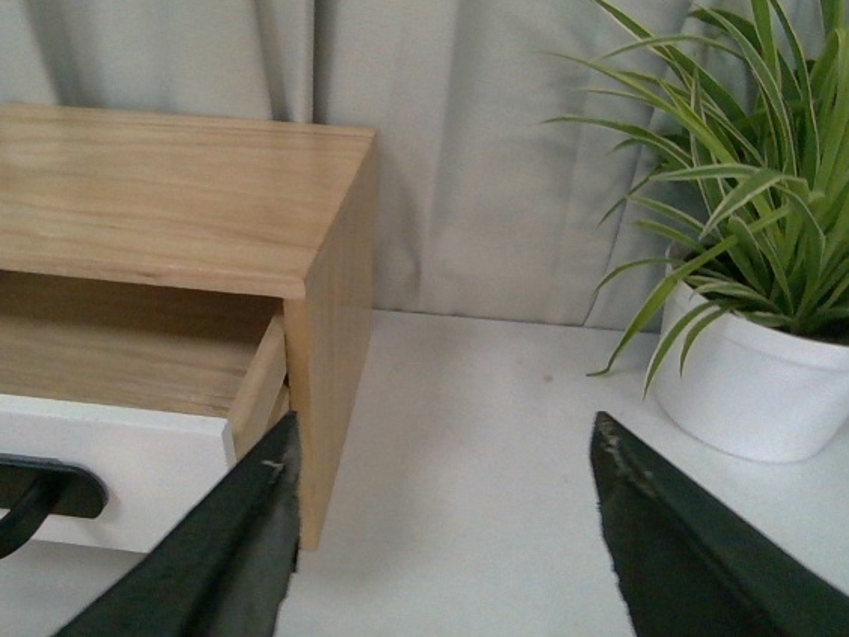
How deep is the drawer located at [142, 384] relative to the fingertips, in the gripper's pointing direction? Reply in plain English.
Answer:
Around 0.190 metres to go.
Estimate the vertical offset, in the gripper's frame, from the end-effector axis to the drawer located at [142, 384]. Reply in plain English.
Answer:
You'd move 0.146 metres down.
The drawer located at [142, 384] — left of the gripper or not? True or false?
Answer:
true
